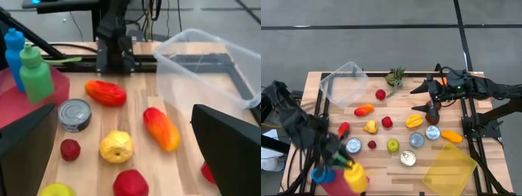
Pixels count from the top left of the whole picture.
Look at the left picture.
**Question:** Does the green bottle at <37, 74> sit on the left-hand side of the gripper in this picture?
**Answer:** yes

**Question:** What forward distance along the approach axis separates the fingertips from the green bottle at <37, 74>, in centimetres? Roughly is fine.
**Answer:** 40

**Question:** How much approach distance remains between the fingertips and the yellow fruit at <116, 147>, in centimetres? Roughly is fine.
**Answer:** 28

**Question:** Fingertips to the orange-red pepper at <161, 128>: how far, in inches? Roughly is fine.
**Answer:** 17

